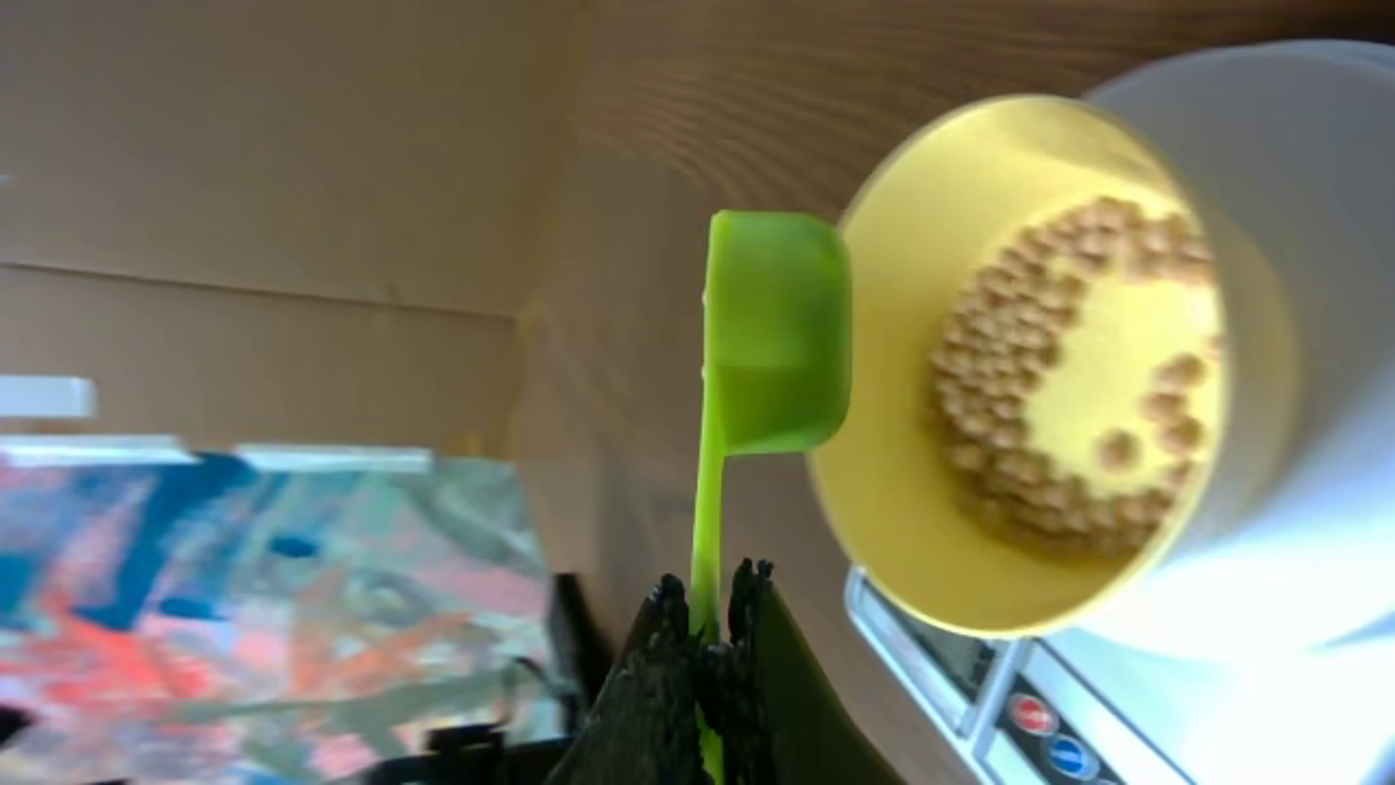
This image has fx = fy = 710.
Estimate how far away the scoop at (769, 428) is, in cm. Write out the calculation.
Real size ≈ 2.1 cm
Opposite edges: (703, 425), (833, 431)
Size in the image = √((833 − 703)² + (431 − 425)²) = 130 px
Depth = focal length × real size / size in the image = 710 × 2.1 / 130 = 11.5 cm
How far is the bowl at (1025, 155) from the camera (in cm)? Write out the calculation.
Real size ≈ 11.3 cm
Opposite edges: (850, 552), (1204, 197)
Size in the image = √((1204 − 850)² + (552 − 197)²) = 501 px
Depth = focal length × real size / size in the image = 710 × 11.3 / 501 = 16.0 cm
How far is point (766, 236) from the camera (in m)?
0.114
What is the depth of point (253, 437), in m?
0.879
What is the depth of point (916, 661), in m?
0.254
